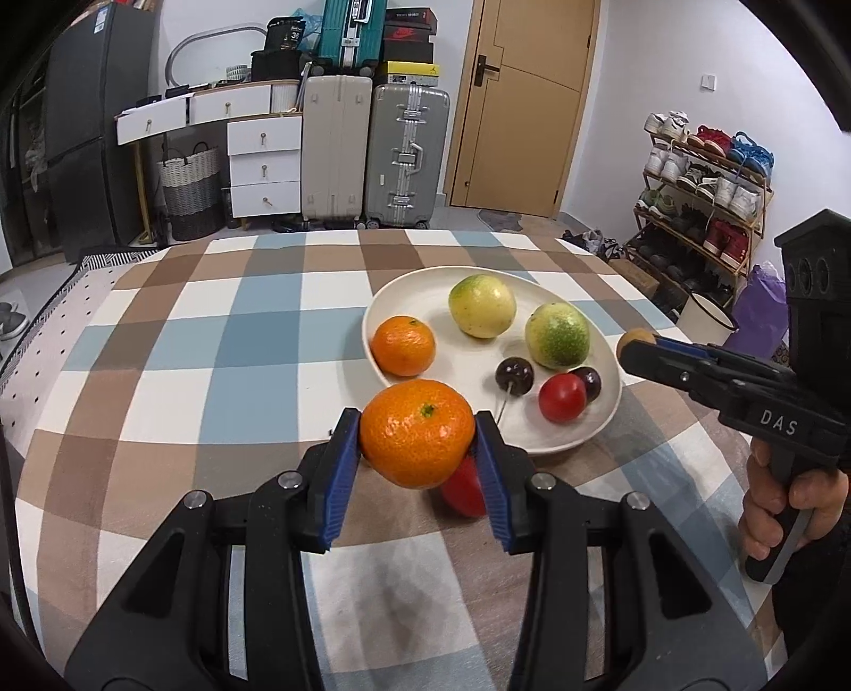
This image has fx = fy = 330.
Which of the mandarin @ 418,428 or the tomato @ 562,399 could a straight wire from the camera reach using the shorter length? Return JSON. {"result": "the mandarin"}
Suppose the robot is aiming for the tomato @ 562,399 but is positioned above the mandarin @ 418,428 by mistake. To fix this, should it move left or right? Return JSON. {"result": "right"}
If a function returns true when its first argument is nearer the camera, does `check(the tomato @ 562,399, the mandarin @ 418,428)` return true? Return JSON. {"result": "no"}
To shift a digital zoom from framing the mandarin @ 418,428 to framing the tomato @ 562,399, which horizontal direction must the view pan in the image, left or right? Return JSON. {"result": "right"}
